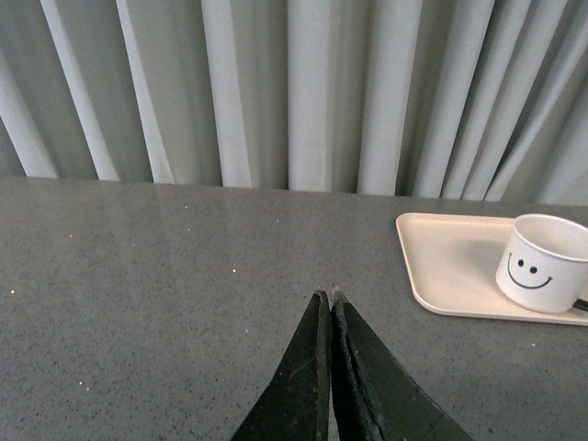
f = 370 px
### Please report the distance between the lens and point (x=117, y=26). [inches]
About 22.8 in.

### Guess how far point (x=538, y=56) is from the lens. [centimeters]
Estimated at 52.3 cm.

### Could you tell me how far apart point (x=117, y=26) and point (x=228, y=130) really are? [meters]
About 0.234 m apart.

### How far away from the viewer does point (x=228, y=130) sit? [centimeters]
It's 64.3 cm away.

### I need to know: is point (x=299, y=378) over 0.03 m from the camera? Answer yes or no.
Yes

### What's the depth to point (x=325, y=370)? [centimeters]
I'd say 7.0 cm.

